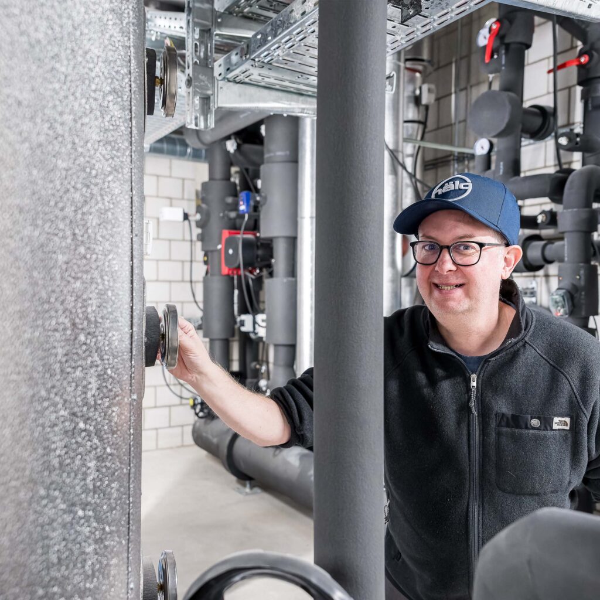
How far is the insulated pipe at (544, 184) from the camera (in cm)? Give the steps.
Edges: (506, 183), (571, 172)
Physical size ≈ 33.1 cm
Apparent size = √((571 − 506)² + (183 − 172)²) = 66 px
Focal length ≈ 600 px
Distance from the camera = focal length × physical size / apparent size = 600 × 33.1 / 66 = 300.9 cm
